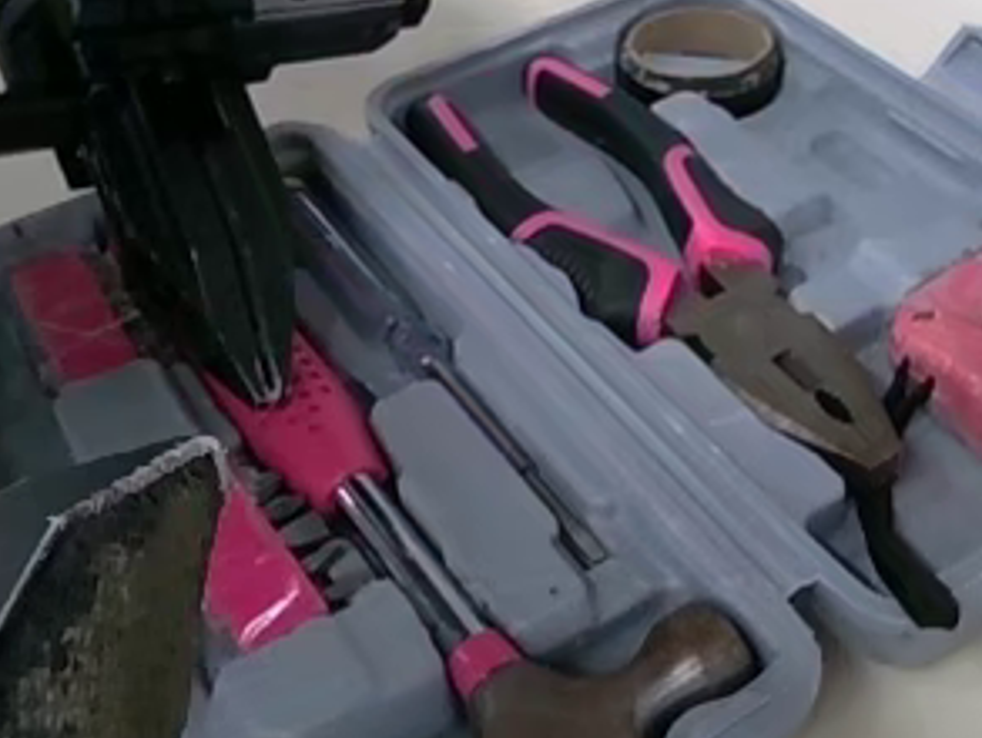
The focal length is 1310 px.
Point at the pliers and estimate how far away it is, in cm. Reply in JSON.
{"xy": [795, 374], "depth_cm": 26.5}
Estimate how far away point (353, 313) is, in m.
0.288
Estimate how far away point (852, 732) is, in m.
0.227
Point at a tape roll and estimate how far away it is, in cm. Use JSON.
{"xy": [722, 55], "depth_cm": 36.0}
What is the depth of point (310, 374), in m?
0.267
